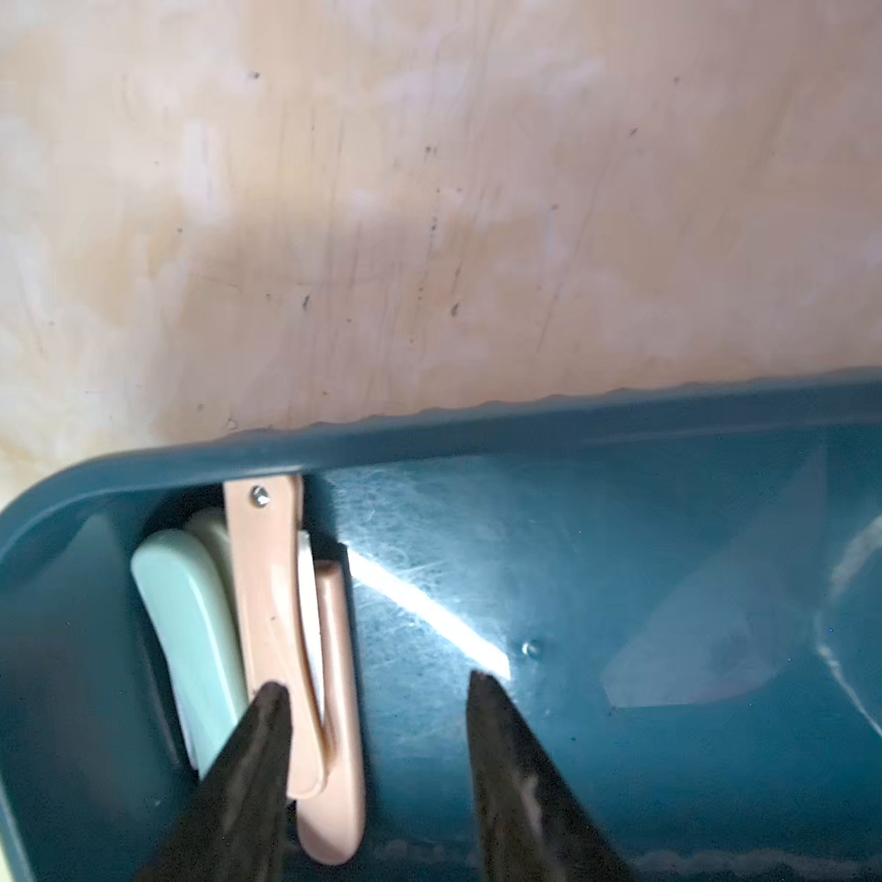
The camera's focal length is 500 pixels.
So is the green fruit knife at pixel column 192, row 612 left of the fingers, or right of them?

Left.

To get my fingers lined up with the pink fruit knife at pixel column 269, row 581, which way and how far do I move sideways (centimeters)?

Should be 3.1 cm to the left.

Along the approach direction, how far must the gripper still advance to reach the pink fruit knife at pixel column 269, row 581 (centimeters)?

3.8 cm along the approach axis.

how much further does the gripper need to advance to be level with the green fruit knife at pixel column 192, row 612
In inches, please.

Roughly 1.5 in ahead of the tips.

